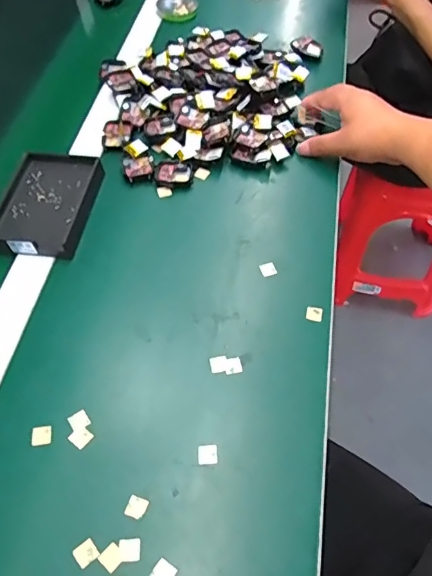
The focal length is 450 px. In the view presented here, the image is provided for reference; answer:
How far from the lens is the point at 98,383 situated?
421 millimetres

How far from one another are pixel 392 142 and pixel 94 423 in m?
0.414

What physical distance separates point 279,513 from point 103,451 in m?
0.156

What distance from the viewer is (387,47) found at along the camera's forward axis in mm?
856

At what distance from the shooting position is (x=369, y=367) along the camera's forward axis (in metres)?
1.212

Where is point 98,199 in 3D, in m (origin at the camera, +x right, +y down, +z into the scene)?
(-0.134, -0.100, 0.551)

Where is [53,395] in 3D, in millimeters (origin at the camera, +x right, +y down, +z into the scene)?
(-147, 99, 416)

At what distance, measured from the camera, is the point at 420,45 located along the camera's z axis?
30.54 inches

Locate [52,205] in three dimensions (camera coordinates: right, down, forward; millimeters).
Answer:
(-181, -89, 536)

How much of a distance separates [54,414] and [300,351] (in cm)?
23.3

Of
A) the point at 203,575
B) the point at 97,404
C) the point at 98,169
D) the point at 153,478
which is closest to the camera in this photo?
the point at 203,575

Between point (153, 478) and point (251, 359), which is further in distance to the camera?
point (251, 359)

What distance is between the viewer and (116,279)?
49.6 cm

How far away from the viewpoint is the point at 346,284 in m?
1.277

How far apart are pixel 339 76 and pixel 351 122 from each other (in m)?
0.224

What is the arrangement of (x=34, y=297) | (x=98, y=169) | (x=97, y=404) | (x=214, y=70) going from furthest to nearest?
(x=214, y=70), (x=98, y=169), (x=34, y=297), (x=97, y=404)

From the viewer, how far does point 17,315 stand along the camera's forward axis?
0.465m

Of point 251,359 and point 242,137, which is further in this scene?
point 242,137

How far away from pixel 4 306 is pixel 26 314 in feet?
0.075

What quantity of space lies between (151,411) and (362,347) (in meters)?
0.959

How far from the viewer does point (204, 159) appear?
58.0 centimetres

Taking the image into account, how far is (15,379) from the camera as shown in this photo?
42.9cm
